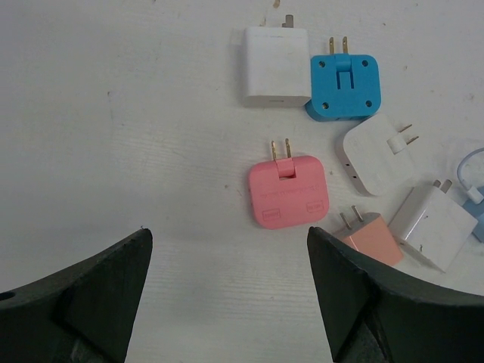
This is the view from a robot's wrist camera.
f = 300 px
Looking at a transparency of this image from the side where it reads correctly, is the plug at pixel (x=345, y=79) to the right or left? right
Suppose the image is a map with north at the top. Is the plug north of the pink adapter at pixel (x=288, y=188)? yes
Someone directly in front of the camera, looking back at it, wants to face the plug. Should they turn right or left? left
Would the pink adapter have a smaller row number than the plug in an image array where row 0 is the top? no
